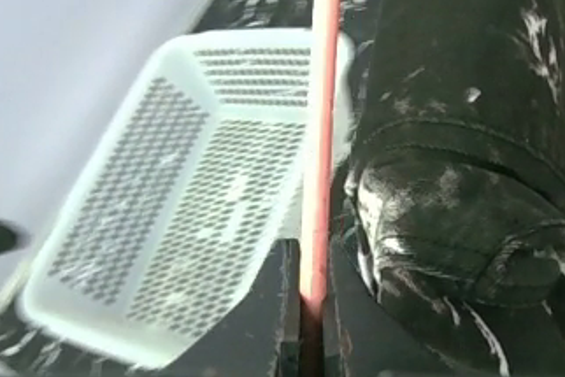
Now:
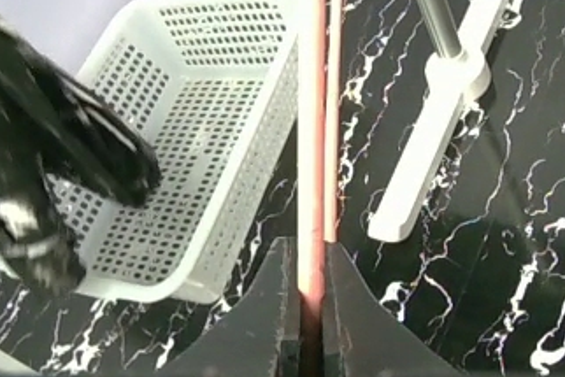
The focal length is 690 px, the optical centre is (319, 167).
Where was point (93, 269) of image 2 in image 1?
[128, 317]
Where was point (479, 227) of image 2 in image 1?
hidden
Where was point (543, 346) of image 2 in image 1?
out of view
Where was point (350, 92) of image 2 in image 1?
hidden
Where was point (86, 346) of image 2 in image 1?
out of view
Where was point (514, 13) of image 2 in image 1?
hidden
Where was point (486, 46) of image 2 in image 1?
hidden
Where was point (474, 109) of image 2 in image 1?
hidden
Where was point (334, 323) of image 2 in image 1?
on the gripper
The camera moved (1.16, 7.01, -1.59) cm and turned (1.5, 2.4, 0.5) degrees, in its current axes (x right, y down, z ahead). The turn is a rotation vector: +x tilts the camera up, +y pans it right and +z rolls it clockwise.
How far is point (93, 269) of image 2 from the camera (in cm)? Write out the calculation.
Same point in image 1: (128, 317)
Lens distortion: small
With the camera's turn undone = (128, 317) rotated by (-1.5, -2.4, -0.5) degrees = (97, 340)
Parallax in y = 340 − 269 = 71 px
Pixels from centre = 340 − 167 = 173 px
Depth = (focal length × move down − pixels from centre × move ahead) / parallax = (690 × 7.01 − 173 × (-1.59)) / 71 = (4836.9 − (-275.07)) / 71 = 5111.97 / 71 = 72.0 cm
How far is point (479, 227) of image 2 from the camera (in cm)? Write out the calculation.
Same point in image 1: hidden, so can't triangulate
Depth ≈ 57.1 cm
